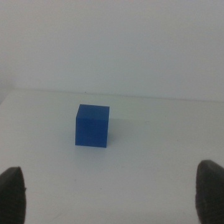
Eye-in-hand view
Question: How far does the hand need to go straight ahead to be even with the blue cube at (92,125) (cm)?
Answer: 30.4

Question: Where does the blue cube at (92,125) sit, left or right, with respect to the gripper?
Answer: left

